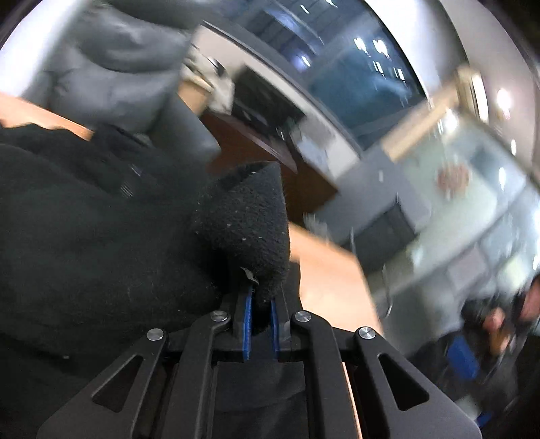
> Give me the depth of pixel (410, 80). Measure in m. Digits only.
1.28
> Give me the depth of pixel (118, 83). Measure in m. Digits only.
0.51
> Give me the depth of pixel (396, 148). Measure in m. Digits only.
1.60
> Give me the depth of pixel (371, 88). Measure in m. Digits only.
1.39
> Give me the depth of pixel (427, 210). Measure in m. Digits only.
1.26
